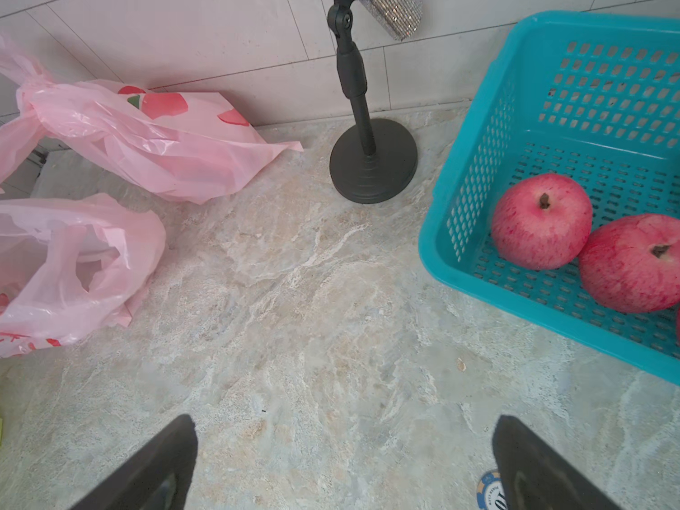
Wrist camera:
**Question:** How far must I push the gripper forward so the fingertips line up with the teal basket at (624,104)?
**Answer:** About 10 inches, forward only.

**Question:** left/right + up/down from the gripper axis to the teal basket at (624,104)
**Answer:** The alignment correction needed for the teal basket at (624,104) in the gripper's own frame is 11 inches to the right and 3 inches up.

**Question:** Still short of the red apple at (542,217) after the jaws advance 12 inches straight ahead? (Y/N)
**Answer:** N.

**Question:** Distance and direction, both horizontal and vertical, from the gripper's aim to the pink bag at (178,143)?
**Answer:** Move the gripper 8 inches to the left and 1 inch up.

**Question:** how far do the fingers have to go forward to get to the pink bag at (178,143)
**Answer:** Roughly 11 inches.

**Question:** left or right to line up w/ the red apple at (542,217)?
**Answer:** That's right.

